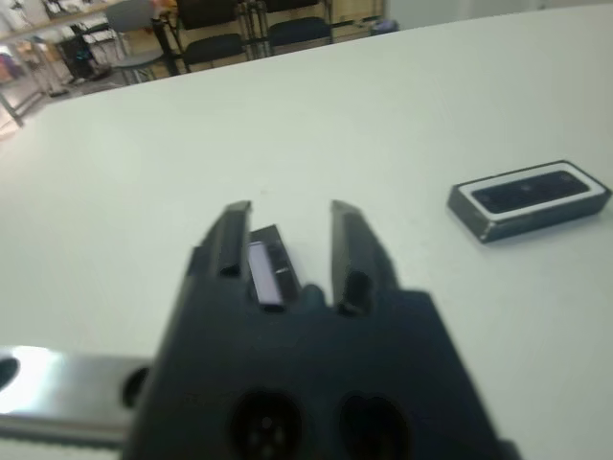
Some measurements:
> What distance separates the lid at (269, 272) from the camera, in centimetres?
about 19.4 centimetres
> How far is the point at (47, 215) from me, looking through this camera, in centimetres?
about 36.2 centimetres
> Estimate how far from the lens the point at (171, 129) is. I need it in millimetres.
about 477 millimetres
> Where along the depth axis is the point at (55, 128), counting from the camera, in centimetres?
about 57.9 centimetres
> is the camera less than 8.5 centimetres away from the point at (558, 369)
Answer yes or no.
no
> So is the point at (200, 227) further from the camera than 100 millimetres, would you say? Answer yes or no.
yes
